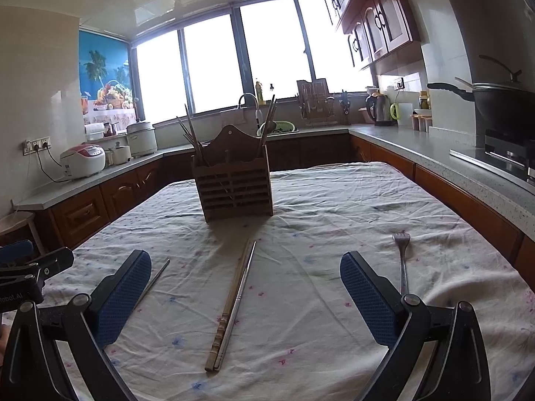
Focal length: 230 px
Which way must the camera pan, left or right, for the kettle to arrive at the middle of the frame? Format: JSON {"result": "right"}
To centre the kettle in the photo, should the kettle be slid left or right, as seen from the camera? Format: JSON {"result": "left"}
